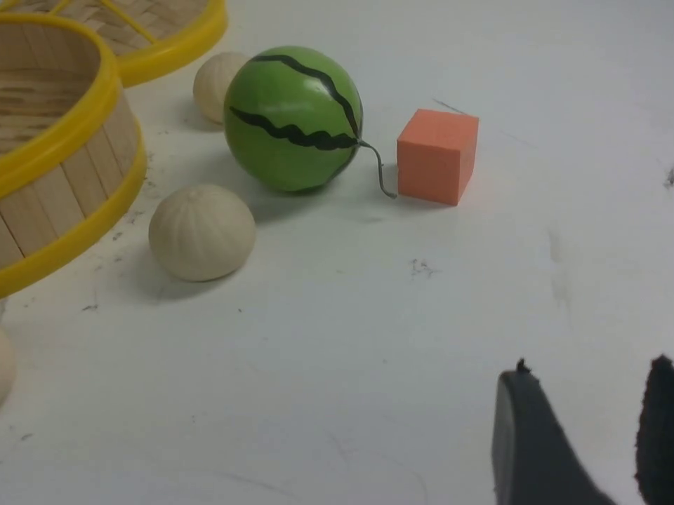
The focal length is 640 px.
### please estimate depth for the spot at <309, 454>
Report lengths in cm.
Measured from the camera, the spot at <309, 454> is 23.8 cm away.

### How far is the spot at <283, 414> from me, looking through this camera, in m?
The estimated depth of the spot at <283, 414> from the camera is 0.252 m.

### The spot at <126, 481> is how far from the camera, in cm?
The z-distance from the camera to the spot at <126, 481> is 23.6 cm.

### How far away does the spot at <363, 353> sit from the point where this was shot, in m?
The spot at <363, 353> is at a depth of 0.272 m.

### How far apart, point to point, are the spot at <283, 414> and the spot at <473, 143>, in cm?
The distance separating the spot at <283, 414> and the spot at <473, 143> is roughly 17.6 cm.

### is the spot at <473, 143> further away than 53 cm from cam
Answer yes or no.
No

